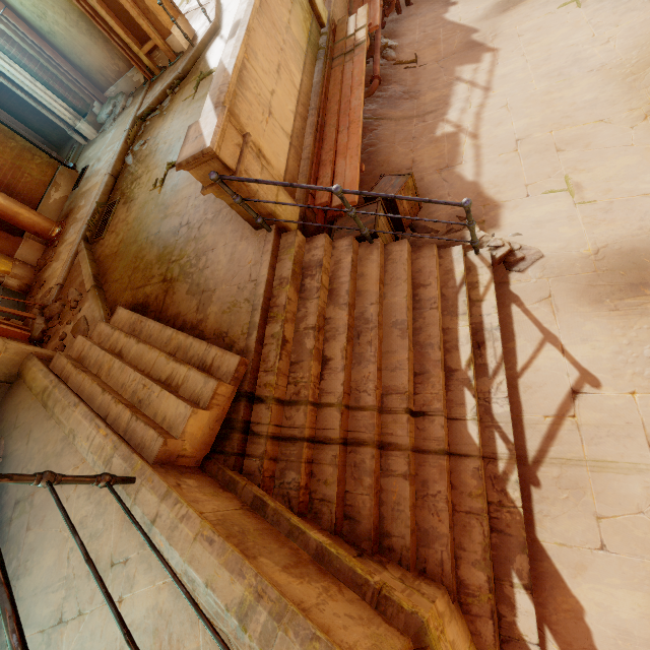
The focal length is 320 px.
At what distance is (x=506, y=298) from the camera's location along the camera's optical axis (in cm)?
394

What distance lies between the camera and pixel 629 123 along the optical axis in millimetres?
4590

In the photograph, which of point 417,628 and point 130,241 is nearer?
point 417,628

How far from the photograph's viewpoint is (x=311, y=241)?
13.6 feet

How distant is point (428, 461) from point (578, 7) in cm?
939

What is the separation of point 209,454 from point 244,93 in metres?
4.07

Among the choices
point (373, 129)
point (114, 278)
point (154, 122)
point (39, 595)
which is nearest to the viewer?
point (39, 595)

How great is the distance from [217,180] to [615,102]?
5.95 metres

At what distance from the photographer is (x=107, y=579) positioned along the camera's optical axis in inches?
93.7

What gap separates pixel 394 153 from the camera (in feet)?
20.3

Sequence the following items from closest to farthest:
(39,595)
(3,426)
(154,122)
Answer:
(39,595), (3,426), (154,122)

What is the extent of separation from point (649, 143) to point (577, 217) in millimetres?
1554

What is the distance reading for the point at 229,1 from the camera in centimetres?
871

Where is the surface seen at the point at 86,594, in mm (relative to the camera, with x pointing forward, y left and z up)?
(2424, 1776, -2011)

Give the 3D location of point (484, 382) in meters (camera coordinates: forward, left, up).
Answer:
(3.54, -1.74, -0.62)

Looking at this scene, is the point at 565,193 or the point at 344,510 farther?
the point at 565,193

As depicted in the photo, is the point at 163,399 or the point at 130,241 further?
the point at 130,241

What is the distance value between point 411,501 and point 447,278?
252 centimetres

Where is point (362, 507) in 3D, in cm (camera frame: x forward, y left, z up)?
(300, -34, -169)

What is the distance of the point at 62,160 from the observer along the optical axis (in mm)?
8500

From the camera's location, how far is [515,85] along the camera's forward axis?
6098mm

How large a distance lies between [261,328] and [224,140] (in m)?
1.97

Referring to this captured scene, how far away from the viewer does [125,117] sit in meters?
8.82
